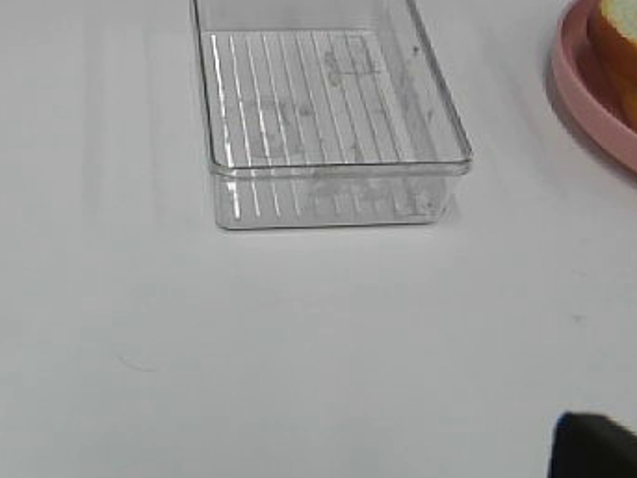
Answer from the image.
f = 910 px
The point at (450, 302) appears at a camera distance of 47 centimeters.
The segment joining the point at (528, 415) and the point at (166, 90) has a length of 28 centimeters.
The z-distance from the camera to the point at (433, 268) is 48 centimeters.
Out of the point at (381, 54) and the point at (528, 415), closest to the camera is the point at (528, 415).
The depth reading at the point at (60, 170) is 49 centimeters.
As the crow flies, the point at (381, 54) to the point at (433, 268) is 18 centimeters.
